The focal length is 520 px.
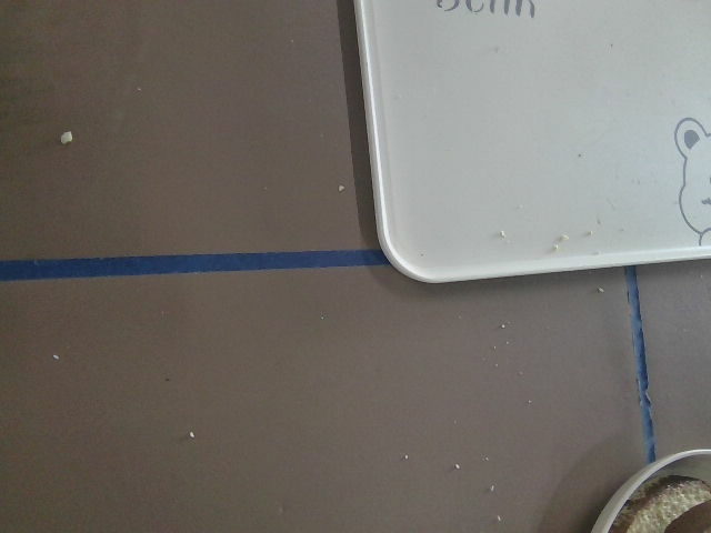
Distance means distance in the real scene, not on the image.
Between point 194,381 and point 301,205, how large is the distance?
111mm

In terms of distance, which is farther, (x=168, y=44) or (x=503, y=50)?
(x=503, y=50)

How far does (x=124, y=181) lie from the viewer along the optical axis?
0.877 ft

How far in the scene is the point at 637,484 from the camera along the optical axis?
1.056 ft

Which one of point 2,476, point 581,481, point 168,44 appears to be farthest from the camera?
point 581,481

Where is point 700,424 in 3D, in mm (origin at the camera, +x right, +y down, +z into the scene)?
(250, 113, 373)

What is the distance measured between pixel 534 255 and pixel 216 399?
217mm

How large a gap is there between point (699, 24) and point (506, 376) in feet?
1.09

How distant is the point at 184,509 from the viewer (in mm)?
261

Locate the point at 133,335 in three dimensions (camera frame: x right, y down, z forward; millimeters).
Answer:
(-112, 34, 262)

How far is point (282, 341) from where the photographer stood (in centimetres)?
28.5

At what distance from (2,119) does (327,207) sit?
168mm

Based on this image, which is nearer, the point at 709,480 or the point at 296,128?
the point at 296,128

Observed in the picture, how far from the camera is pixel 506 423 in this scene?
32.3 centimetres

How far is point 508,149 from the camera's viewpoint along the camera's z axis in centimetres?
34.2

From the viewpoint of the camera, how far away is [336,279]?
0.977ft

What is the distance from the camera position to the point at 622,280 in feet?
1.19

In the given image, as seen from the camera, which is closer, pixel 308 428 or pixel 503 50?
pixel 308 428

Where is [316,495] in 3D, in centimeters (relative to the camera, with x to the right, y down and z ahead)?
(-2.2, 12.3, 28.2)

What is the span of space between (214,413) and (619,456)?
268 mm

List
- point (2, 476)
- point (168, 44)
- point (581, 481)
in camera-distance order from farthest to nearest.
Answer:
point (581, 481)
point (168, 44)
point (2, 476)

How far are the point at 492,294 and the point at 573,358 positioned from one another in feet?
0.24

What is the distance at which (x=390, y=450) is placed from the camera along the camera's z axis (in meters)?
0.30
